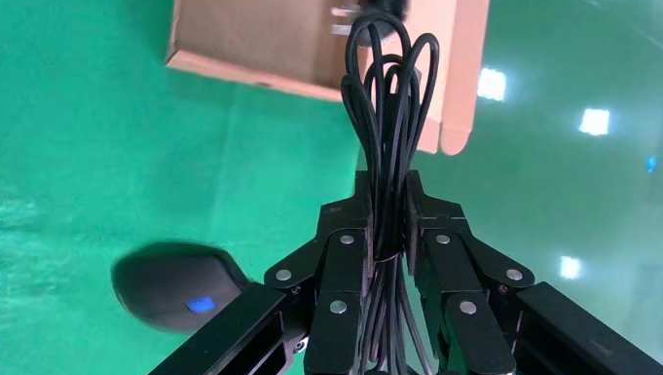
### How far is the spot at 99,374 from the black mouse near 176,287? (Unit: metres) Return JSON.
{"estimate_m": 0.099}

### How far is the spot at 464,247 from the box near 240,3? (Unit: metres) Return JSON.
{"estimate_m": 0.392}

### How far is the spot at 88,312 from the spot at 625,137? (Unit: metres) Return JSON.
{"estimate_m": 0.914}

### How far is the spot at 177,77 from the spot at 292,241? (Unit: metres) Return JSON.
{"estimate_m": 0.203}

